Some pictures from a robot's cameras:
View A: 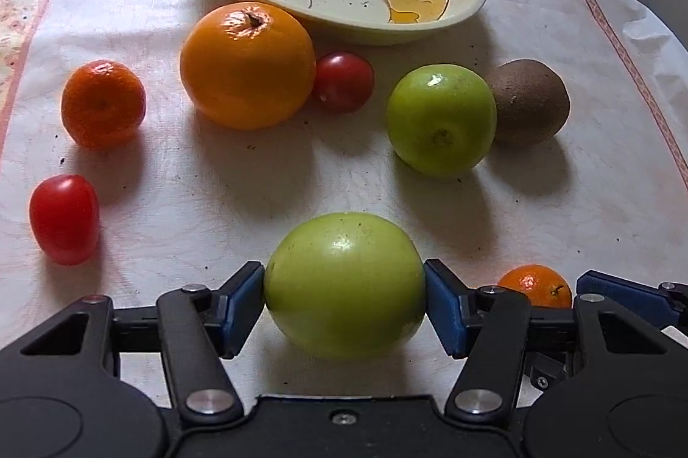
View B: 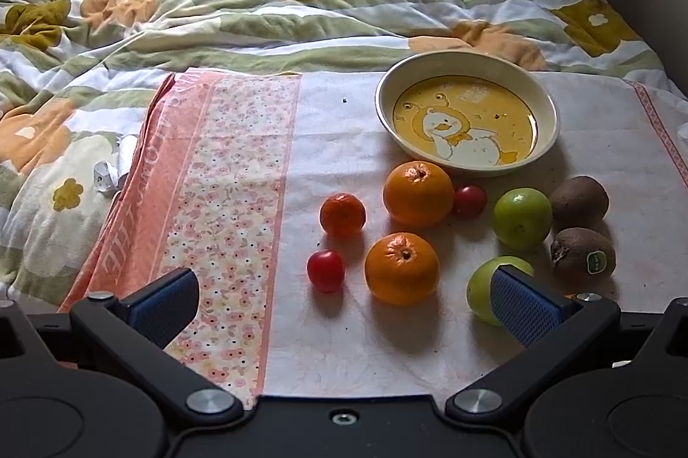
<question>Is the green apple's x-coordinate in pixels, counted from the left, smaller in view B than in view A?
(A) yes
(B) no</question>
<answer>(B)</answer>
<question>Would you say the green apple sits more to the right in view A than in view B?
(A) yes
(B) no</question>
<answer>(B)</answer>
